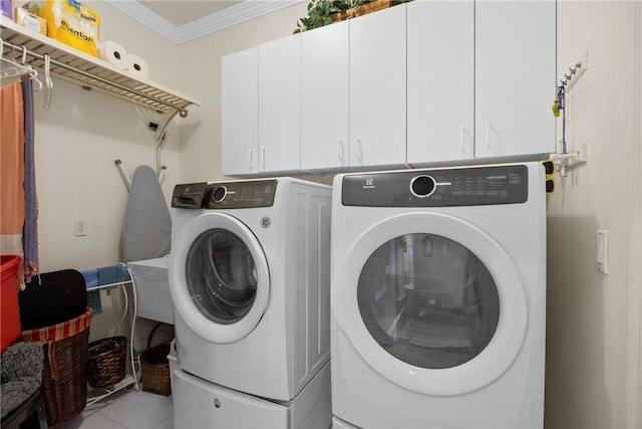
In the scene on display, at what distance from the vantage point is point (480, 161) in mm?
1435

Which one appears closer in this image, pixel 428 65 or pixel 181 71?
pixel 428 65

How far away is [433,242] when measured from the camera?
1021 mm

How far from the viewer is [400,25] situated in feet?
4.95

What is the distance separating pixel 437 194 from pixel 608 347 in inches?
24.5

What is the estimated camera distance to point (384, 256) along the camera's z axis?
1.08m

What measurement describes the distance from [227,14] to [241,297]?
89.1 inches

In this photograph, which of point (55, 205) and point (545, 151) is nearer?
point (545, 151)

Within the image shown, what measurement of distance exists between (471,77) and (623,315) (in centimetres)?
107

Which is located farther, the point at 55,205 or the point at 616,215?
the point at 55,205

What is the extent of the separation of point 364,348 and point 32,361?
1.18 m

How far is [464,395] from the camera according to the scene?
93 centimetres

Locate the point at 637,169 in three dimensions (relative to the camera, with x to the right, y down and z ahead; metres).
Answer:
(0.72, -0.10, 0.68)

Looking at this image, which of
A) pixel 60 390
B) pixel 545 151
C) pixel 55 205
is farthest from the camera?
pixel 55 205

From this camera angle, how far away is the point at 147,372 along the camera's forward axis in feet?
6.50

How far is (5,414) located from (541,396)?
5.35ft

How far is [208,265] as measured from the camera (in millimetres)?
1423

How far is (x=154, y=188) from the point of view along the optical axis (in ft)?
7.61

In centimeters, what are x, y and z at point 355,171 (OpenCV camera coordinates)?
(20, -25, 175)

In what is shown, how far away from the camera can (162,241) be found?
2299mm

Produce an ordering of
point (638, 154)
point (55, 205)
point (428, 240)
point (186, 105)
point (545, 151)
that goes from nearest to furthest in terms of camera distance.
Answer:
point (638, 154) → point (428, 240) → point (545, 151) → point (55, 205) → point (186, 105)

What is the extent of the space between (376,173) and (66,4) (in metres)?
1.97

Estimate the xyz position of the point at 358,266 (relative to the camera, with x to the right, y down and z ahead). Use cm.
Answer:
(13, 18, 105)
